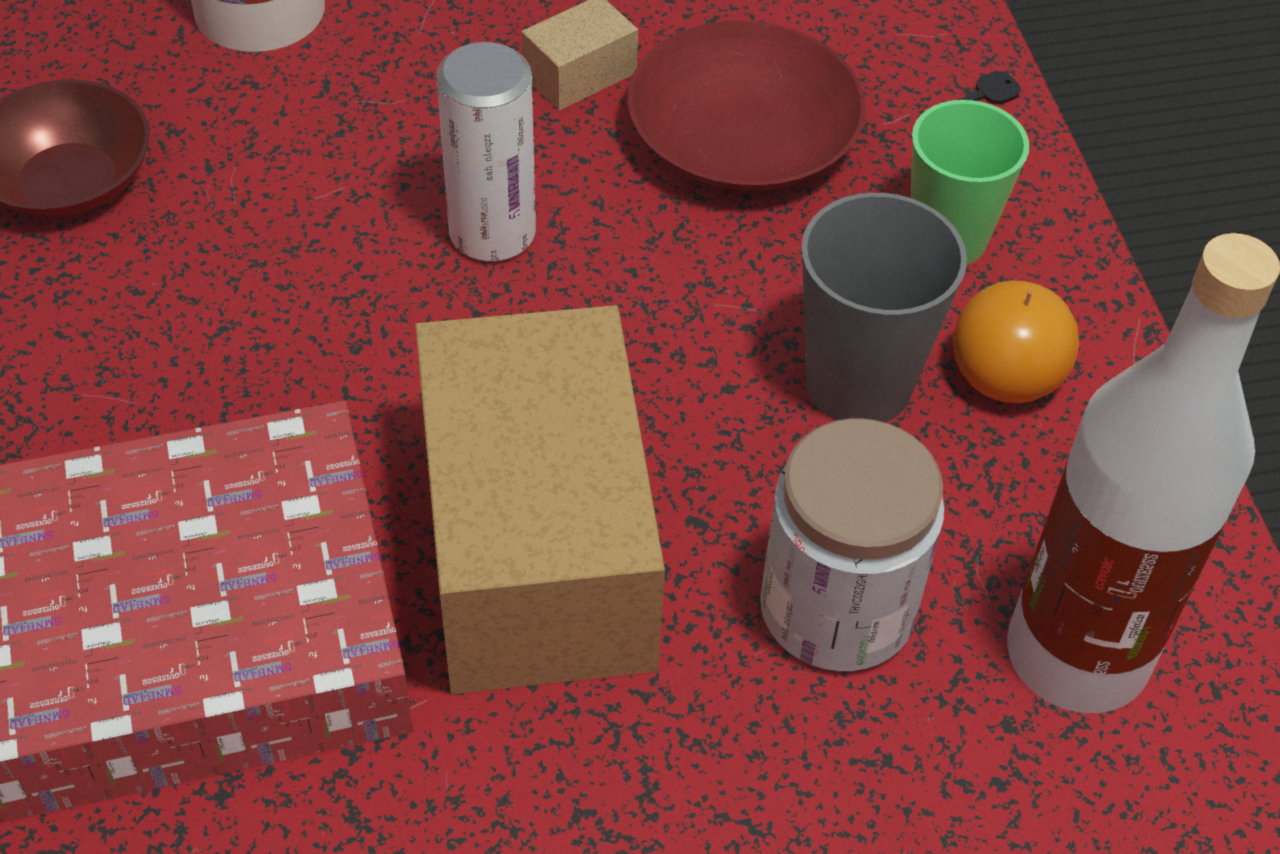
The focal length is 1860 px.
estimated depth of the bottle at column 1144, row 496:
0.810 meters.
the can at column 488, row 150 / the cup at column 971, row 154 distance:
0.298 meters.
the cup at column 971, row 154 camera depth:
1.134 meters.
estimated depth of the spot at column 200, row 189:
1.165 meters.
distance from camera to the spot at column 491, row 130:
1.043 meters.
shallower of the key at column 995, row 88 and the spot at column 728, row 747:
The spot at column 728, row 747.
